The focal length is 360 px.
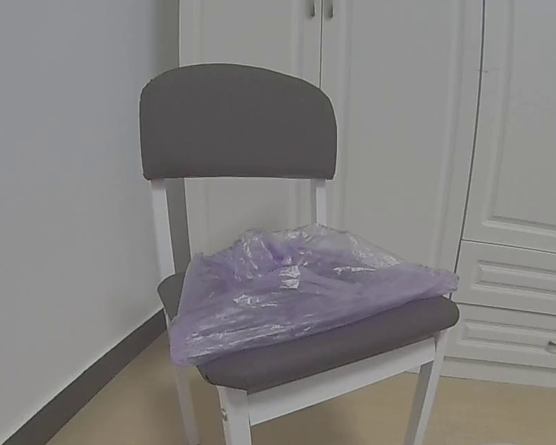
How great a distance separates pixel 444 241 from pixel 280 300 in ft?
2.368

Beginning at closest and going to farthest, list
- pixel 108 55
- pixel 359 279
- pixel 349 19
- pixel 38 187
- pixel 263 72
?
1. pixel 359 279
2. pixel 263 72
3. pixel 38 187
4. pixel 349 19
5. pixel 108 55

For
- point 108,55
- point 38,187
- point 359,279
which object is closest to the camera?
point 359,279

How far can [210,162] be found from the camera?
0.654 m

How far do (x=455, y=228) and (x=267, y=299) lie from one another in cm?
73.8

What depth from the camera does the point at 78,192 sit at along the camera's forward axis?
0.951 meters

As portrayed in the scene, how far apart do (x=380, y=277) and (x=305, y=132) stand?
386 mm

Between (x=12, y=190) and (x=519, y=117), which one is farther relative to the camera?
(x=519, y=117)

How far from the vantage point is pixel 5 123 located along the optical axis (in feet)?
2.385

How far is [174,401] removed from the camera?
2.976 ft

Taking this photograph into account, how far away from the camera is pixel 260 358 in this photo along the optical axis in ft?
1.104

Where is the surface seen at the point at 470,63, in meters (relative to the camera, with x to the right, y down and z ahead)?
(0.460, -0.425, 0.846)

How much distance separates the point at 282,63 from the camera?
38.24 inches

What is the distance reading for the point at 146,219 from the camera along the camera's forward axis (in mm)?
1262

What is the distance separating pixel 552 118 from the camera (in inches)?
31.73

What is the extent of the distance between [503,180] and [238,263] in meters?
0.744

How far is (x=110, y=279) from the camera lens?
3.503 feet

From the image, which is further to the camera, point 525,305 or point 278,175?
point 525,305

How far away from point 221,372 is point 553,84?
1.024 metres

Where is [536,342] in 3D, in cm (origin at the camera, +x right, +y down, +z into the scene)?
(78.3, 31.4, 89.1)

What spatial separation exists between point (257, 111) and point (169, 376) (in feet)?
2.674

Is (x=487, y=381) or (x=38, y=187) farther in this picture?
(x=487, y=381)

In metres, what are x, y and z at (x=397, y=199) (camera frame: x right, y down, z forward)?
(0.314, -0.069, 0.952)
